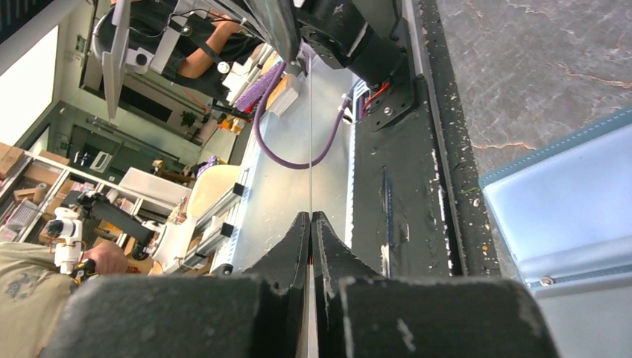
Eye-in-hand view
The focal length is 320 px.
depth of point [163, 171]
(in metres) 4.820 m
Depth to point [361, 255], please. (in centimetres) 33.7 cm
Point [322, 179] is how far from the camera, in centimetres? 47.9 cm
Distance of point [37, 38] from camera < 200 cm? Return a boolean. False
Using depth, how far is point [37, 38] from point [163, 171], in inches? 83.1 in
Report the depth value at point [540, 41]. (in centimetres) 27.3 cm
